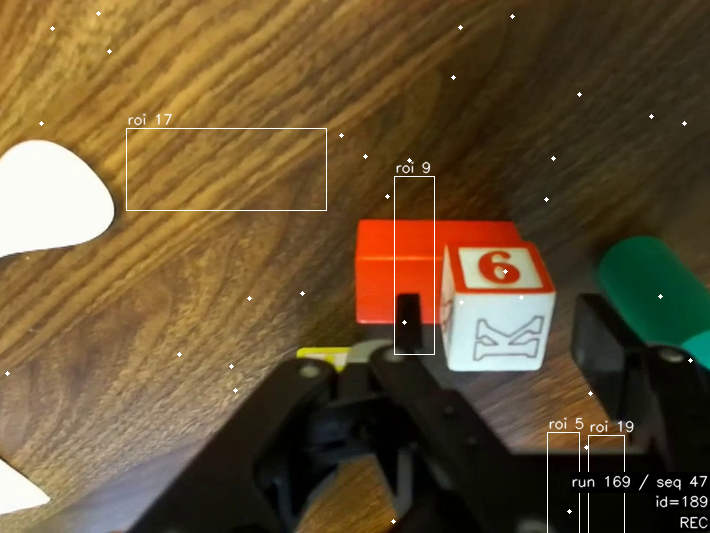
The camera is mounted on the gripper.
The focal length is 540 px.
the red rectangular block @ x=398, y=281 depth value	187mm.
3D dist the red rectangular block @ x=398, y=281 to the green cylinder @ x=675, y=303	92mm.
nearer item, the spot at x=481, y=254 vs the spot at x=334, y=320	The spot at x=481, y=254.
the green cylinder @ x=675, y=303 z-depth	171mm.
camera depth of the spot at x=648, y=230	205mm.
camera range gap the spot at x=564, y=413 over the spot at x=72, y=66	79mm.
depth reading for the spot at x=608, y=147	188mm.
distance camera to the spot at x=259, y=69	180mm.
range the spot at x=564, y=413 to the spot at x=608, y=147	138mm.
